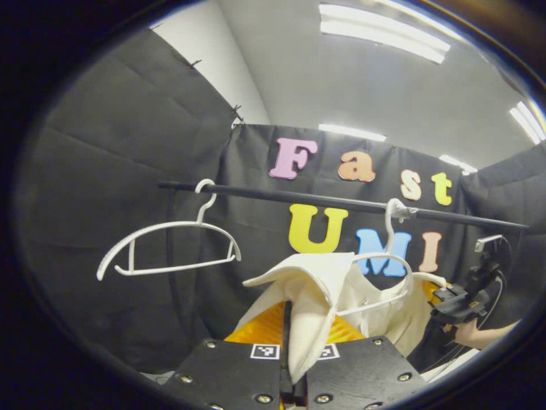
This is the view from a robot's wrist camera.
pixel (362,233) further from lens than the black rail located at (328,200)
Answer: Yep
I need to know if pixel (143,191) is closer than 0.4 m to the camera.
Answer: Nope
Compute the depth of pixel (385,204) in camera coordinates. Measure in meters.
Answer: 0.240 m
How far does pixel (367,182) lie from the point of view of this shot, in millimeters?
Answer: 824 mm
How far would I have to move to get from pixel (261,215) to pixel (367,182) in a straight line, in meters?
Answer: 0.572 m
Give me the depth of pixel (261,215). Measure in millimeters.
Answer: 924 mm
